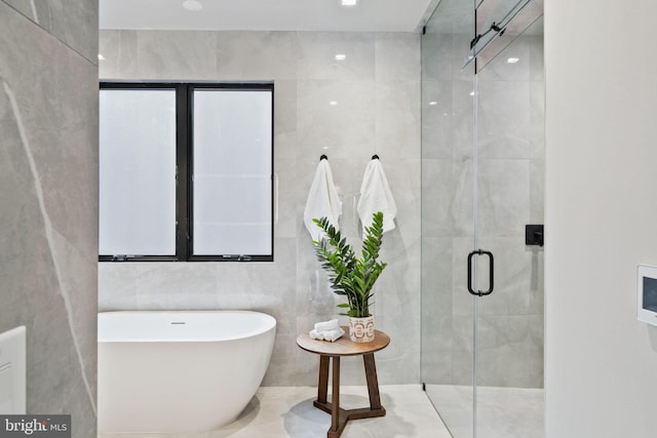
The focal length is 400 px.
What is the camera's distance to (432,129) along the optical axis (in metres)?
2.71

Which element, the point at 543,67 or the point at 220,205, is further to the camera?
the point at 220,205

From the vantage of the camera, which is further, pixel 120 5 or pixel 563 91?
pixel 120 5

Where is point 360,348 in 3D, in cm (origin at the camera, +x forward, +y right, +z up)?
(233, 19, -75)

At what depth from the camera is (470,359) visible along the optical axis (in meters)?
2.04

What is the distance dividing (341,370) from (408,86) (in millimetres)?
2164

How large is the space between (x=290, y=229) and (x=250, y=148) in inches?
27.9

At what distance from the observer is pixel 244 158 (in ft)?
10.2

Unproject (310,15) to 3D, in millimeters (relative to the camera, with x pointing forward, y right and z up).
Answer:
(2742, -123, 1388)

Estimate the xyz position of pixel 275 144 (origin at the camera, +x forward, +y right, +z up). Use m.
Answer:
(2.97, -0.39, 0.55)

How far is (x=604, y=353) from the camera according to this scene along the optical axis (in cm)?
95

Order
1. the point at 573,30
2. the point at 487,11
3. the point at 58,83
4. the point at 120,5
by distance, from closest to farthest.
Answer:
the point at 58,83, the point at 573,30, the point at 487,11, the point at 120,5

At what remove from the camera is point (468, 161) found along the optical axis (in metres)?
2.07

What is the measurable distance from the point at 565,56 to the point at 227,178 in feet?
8.02

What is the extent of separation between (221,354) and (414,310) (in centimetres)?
144

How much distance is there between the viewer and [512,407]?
1.57 m

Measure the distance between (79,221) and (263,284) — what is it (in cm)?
242

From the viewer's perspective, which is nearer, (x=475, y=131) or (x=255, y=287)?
(x=475, y=131)

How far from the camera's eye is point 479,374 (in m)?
1.91

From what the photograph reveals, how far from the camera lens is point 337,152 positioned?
9.75 ft

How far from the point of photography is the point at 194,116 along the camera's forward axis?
3107mm

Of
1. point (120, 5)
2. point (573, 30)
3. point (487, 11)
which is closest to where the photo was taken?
point (573, 30)

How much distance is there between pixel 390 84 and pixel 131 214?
86.4 inches
